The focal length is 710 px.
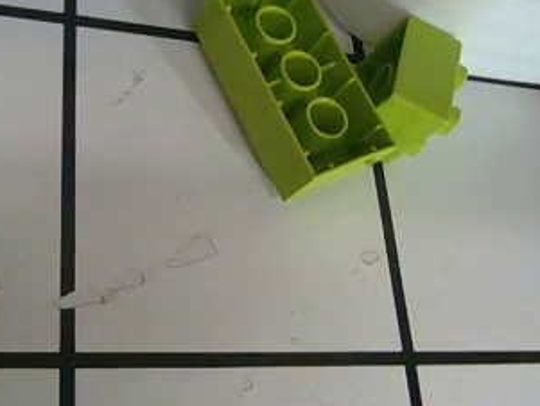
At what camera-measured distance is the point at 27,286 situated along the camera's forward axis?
0.569 feet

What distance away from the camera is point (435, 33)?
0.221 meters

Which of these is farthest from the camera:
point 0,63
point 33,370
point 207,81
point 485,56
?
point 485,56

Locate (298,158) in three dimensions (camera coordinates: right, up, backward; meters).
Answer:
(0.007, 0.012, -0.198)

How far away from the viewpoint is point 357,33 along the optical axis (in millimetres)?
240

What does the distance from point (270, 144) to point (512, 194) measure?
0.096 meters

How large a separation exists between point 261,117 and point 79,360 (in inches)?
3.32

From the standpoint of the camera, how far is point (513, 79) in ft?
0.875

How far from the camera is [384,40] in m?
0.230

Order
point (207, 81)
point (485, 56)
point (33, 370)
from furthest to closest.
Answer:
point (485, 56) → point (207, 81) → point (33, 370)

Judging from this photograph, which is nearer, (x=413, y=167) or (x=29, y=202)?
(x=29, y=202)

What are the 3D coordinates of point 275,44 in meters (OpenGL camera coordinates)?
(0.001, 0.046, -0.207)

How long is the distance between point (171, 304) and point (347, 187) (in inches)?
2.76

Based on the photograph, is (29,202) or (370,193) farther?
(370,193)

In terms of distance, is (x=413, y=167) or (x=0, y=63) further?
(x=413, y=167)

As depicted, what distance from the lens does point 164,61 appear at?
0.702 feet

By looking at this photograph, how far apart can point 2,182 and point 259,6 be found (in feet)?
0.310

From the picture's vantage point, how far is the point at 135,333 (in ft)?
0.596

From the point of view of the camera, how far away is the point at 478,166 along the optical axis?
25.3cm

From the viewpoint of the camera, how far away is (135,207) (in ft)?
0.635

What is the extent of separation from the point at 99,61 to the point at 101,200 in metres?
0.044

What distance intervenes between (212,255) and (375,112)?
63mm

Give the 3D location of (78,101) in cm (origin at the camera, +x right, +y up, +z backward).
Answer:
(-5.5, 2.9, -19.7)
